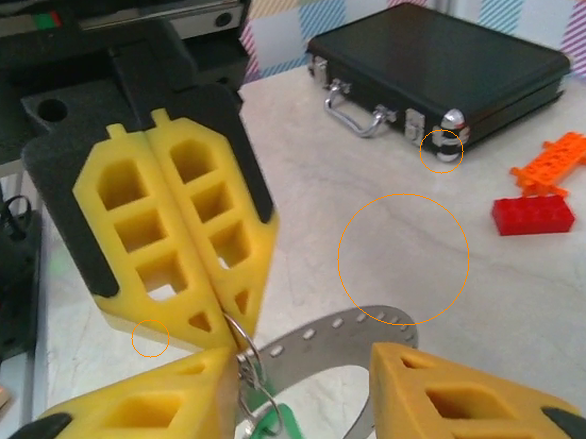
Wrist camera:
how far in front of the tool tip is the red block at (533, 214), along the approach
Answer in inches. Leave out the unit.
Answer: 11.0
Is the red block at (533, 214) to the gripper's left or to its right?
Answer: right
